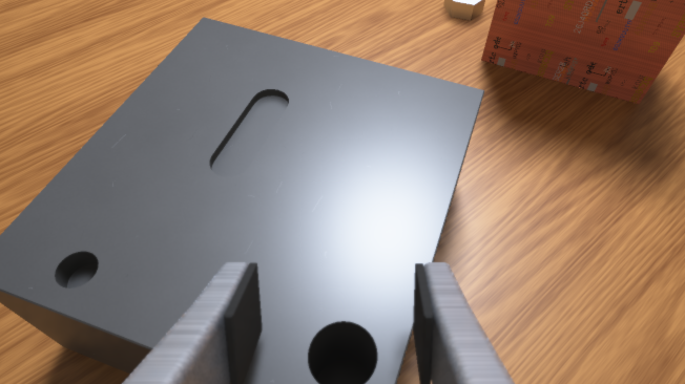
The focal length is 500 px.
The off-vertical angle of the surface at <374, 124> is 90°.
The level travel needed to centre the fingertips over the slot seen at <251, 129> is 84 millimeters.
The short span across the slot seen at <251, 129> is 16 millimeters.
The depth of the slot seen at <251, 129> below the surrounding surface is 4 millimeters.
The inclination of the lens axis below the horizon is 55°.
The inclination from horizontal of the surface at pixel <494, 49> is 90°.
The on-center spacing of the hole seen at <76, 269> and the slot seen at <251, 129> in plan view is 77 millimeters.
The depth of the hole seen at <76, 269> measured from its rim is 9 millimeters.
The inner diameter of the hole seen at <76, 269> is 13 millimeters.
